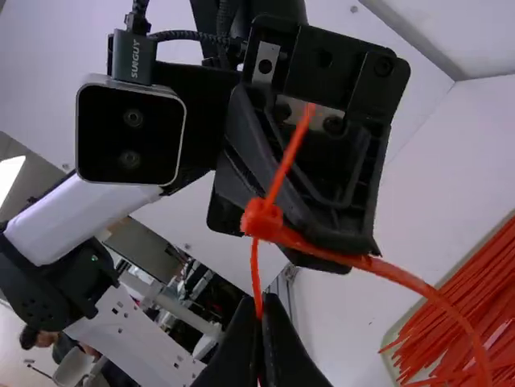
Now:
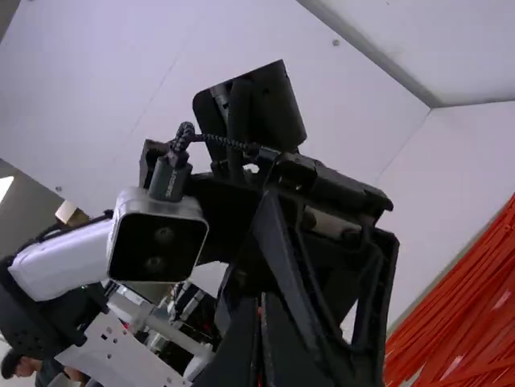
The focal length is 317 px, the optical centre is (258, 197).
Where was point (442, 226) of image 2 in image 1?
[467, 206]
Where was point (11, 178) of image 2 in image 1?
[23, 158]
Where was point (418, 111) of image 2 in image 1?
[441, 84]
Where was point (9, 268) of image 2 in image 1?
moved
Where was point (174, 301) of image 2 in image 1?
[183, 281]
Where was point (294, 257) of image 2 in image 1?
moved
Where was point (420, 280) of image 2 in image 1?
[442, 262]
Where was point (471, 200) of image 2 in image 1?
[501, 177]
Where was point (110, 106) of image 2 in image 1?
hidden
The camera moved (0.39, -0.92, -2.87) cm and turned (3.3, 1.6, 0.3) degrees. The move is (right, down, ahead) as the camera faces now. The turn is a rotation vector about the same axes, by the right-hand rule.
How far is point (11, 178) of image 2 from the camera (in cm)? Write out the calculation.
Same point in image 1: (23, 158)
Lens distortion: small
Corrected for the turn = (23, 158) rotated by (-3.3, -1.6, -0.3) degrees = (10, 177)
Shift in x = 10 - 11 = -1 px, too small to triangulate
Depth: about 286.0 cm
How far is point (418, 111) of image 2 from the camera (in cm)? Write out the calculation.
Same point in image 1: (441, 84)
Lens distortion: small
Corrected for the turn = (441, 84) rotated by (-3.3, -1.6, -0.3) degrees = (426, 105)
Shift in x = 426 - 418 = 8 px, too small to triangulate
Depth: about 81.4 cm
